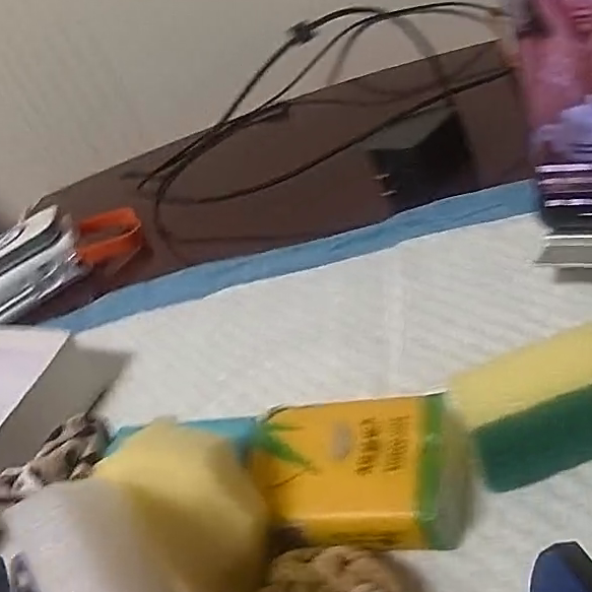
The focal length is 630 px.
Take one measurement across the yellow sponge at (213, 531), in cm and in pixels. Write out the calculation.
Physical span ≈ 6.7 cm
Endpoints: (141, 428), (255, 591)
Span in pixels = √((255 - 141)² + (591 - 428)²) = 199 px
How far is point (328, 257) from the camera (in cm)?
37.2
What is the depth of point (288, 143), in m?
0.564
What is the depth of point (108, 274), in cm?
50.0
